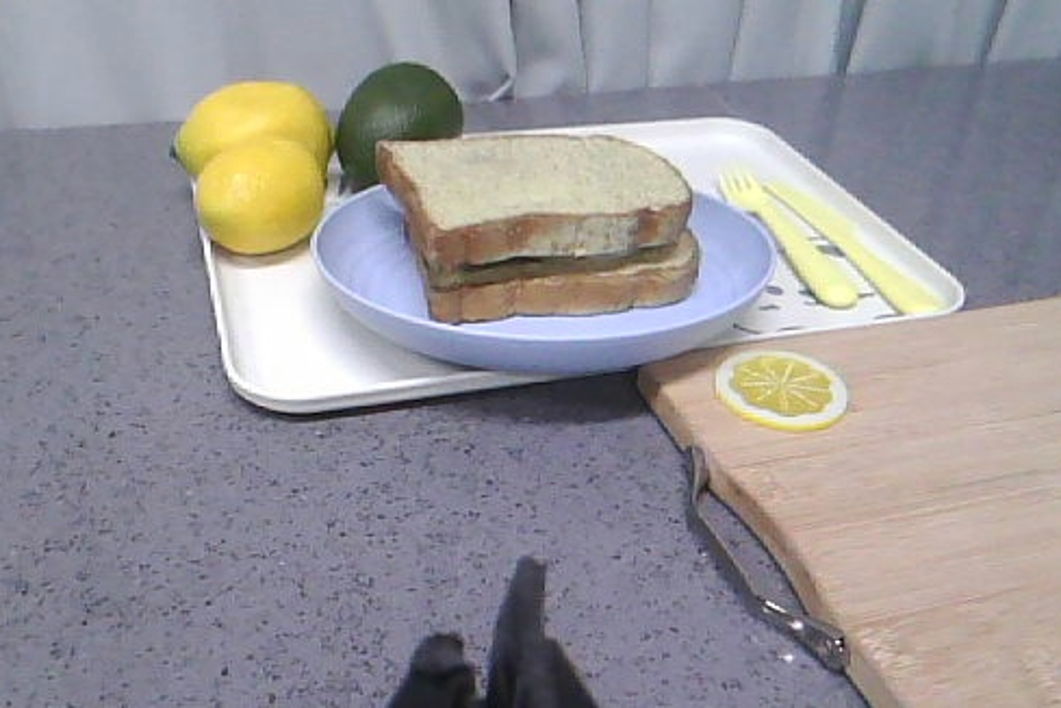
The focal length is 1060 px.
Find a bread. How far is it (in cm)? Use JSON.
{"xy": [532, 183], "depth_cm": 50.4}
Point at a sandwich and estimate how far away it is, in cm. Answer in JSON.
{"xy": [543, 229], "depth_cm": 47.6}
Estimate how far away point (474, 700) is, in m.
0.116
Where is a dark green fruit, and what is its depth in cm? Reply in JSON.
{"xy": [395, 105], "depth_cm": 60.3}
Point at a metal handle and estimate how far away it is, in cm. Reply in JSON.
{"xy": [760, 574], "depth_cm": 39.6}
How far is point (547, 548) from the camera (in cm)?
40.8
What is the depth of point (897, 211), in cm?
66.4
